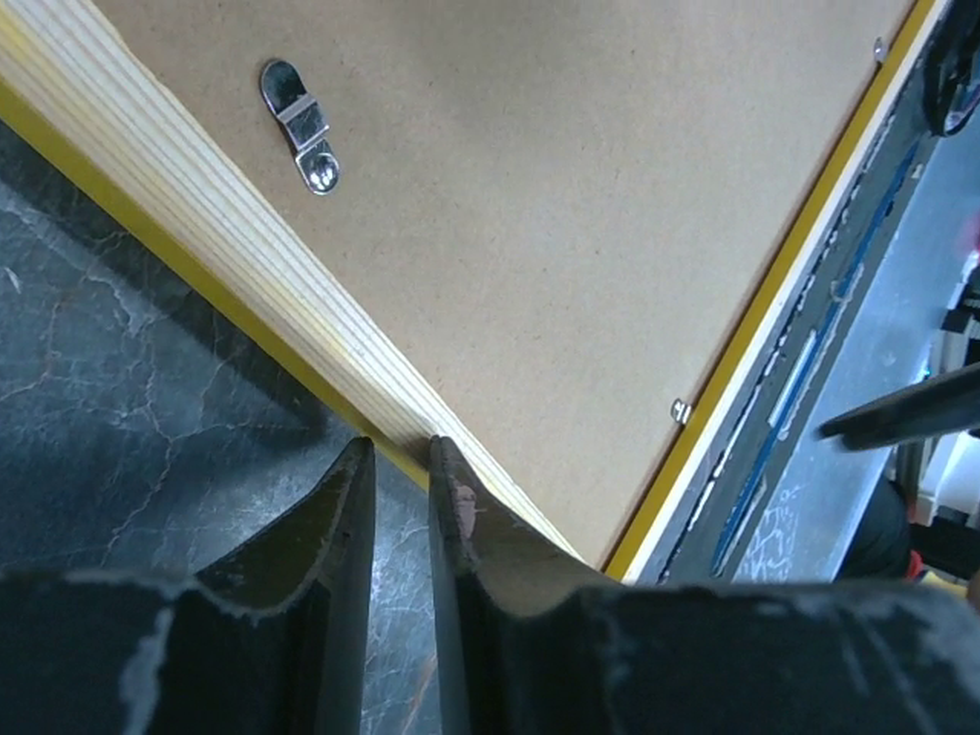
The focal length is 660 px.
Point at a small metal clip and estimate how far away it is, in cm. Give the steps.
Pixel: (294, 107)
Edges: (271, 60), (333, 186)
Apparent span = sqrt((333 - 271)^2 + (186 - 60)^2) = 140 px
Physical span: about 2.4 cm
Depth = focal length * physical span / apparent span = 660 * 2.4 / 140 = 11.3 cm
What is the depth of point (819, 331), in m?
0.42
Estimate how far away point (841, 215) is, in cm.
39.1
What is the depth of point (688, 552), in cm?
36.1
